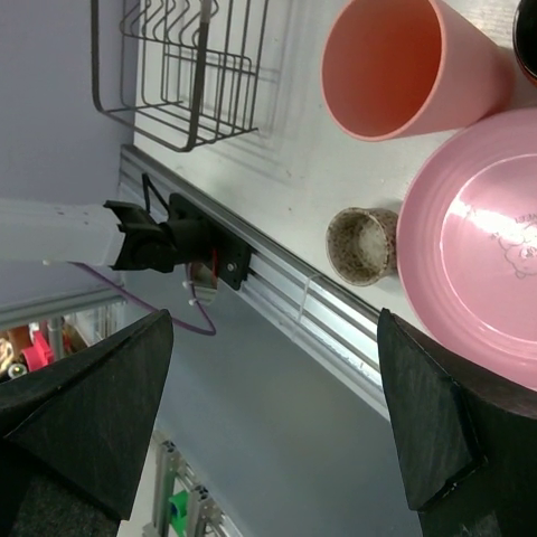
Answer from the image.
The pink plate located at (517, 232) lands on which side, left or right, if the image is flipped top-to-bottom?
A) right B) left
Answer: A
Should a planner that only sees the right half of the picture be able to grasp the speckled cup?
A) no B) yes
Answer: B
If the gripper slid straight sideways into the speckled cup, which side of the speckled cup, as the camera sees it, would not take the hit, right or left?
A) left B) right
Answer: B
